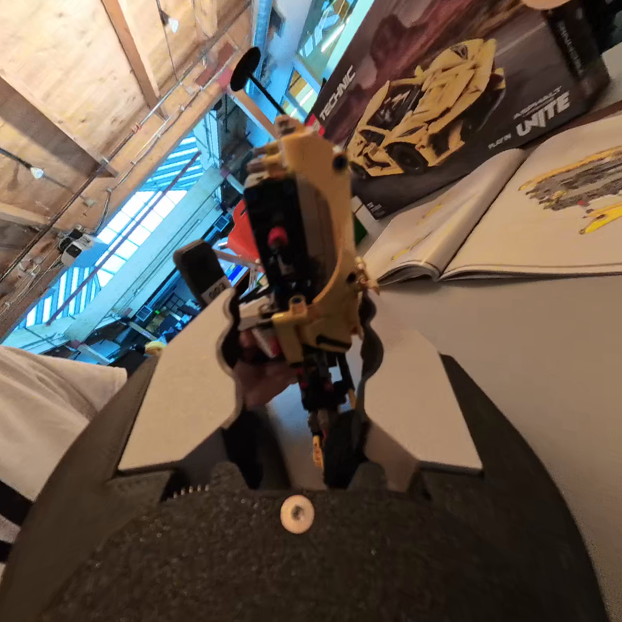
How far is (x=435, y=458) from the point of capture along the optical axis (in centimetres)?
6.2

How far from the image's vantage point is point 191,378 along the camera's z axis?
0.080 metres

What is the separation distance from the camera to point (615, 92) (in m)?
0.325

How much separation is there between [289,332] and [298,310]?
0.014m

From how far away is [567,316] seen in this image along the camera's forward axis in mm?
194

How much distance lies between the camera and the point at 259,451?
1.095 ft

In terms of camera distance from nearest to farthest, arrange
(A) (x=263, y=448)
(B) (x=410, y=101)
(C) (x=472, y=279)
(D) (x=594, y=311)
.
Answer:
(D) (x=594, y=311)
(C) (x=472, y=279)
(A) (x=263, y=448)
(B) (x=410, y=101)

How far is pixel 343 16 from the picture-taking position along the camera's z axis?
4.334 metres

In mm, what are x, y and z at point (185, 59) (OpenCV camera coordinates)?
(-1998, -3967, 4545)

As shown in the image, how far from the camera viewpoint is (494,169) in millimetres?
354

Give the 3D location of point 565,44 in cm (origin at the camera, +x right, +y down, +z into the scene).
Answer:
(26.5, -27.7, 31.4)

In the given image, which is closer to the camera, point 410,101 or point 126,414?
point 126,414

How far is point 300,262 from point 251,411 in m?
0.366

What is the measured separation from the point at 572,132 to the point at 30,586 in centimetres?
46.9

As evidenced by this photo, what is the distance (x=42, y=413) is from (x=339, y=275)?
0.378m

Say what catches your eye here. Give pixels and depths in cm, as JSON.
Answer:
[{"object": "lego model", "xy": [305, 237], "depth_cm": 12.7}, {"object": "open instruction booklet", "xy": [512, 219], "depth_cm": 28.7}, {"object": "tabletop", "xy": [512, 347], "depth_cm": 20.8}]

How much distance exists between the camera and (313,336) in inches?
5.52

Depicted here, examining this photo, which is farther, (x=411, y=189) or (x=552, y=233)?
(x=411, y=189)
